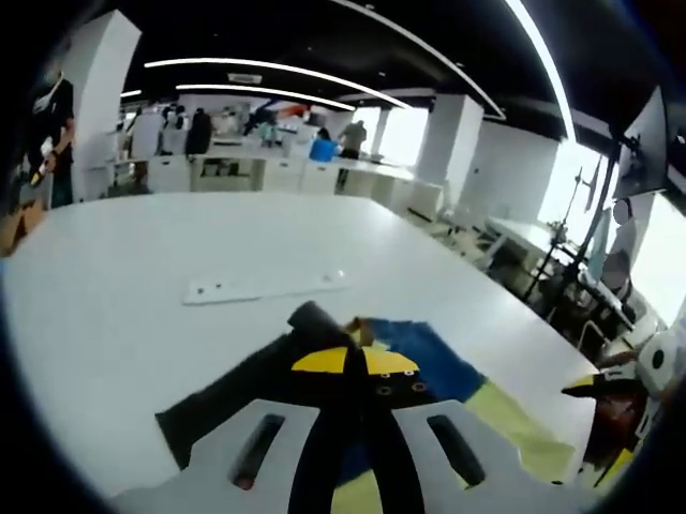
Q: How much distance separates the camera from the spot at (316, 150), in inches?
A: 87.7 in
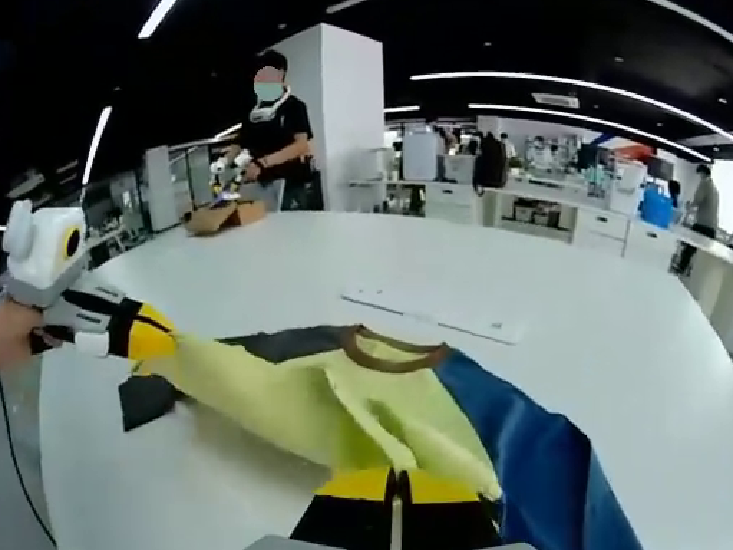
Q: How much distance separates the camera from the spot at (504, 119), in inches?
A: 202.2 in
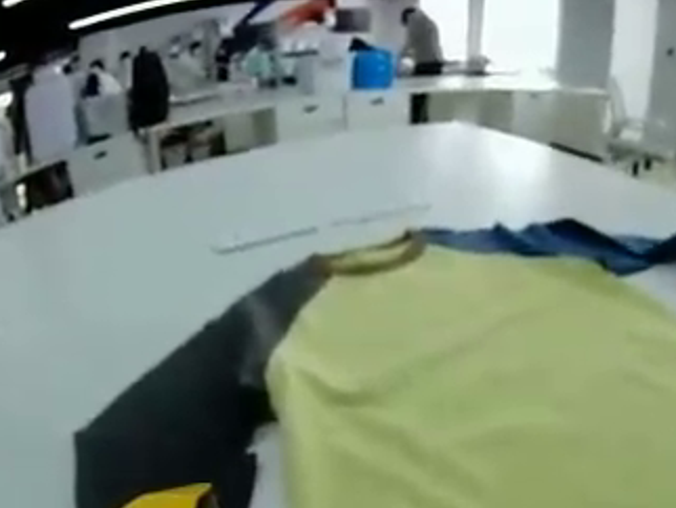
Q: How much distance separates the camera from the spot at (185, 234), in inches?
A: 24.3 in
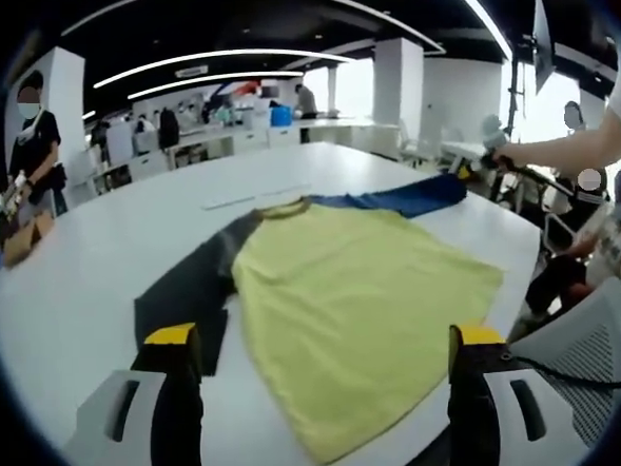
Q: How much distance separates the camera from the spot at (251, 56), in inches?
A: 174.5 in
